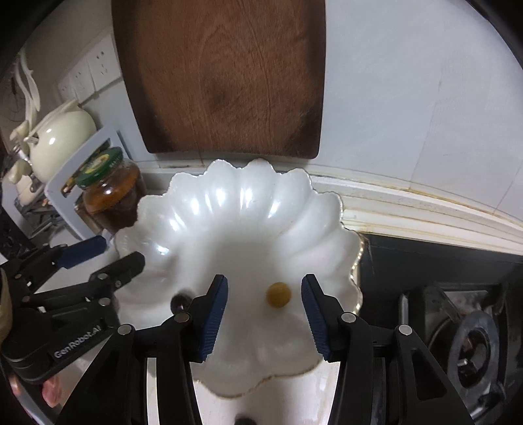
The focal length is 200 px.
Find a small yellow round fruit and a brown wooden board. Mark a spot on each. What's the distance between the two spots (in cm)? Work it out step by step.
Small yellow round fruit: pixel (278, 294), depth: about 20.0 cm
Brown wooden board: pixel (222, 72), depth: about 16.8 cm
Gap across the image: about 24.3 cm
Depth gap = 20.0 - 16.8 = 3.2 cm
Total distance = sqrt(gap across the image^2 + depth gap^2) = sqrt(24.3^2 + 3.2^2) = 24.5 cm
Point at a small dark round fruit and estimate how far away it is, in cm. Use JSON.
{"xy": [180, 301], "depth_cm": 19.7}
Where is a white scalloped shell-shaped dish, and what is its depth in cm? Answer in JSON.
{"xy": [242, 209], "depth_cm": 29.2}
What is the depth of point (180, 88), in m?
0.188
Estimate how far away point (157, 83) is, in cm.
18.3
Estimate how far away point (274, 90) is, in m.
0.175
